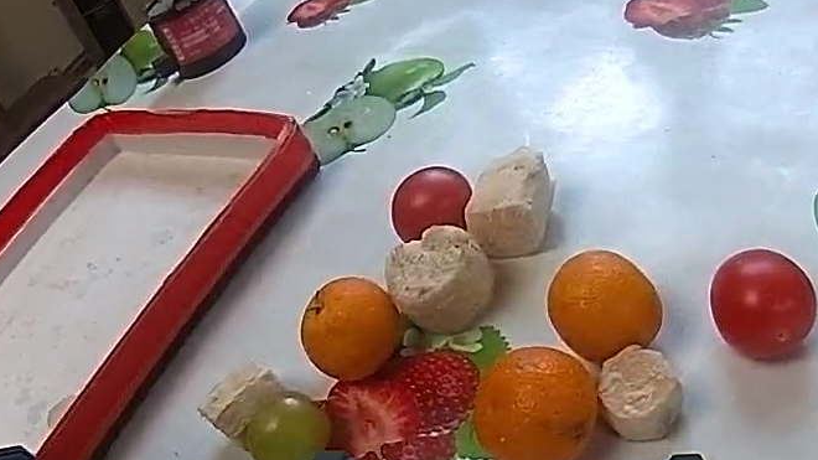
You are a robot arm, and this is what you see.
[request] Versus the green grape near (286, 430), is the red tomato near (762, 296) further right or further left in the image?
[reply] Right
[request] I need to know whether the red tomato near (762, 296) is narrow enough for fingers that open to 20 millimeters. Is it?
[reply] No
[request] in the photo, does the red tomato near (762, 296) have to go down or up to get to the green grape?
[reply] Down
